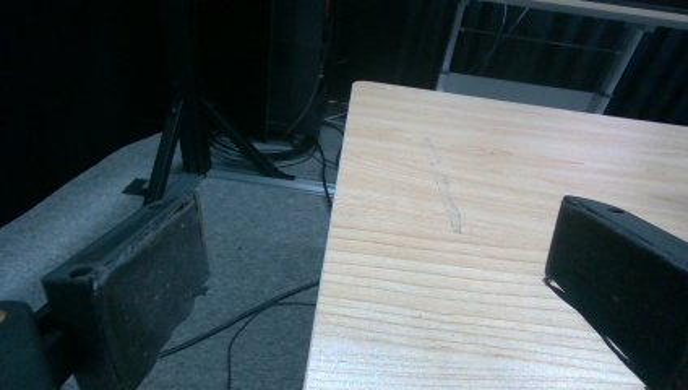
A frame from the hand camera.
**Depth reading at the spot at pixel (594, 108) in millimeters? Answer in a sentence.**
It's 1399 mm away.

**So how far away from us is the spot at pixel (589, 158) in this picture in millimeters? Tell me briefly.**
361 mm from the camera.

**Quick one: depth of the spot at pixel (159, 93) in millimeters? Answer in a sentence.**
The depth is 1538 mm.

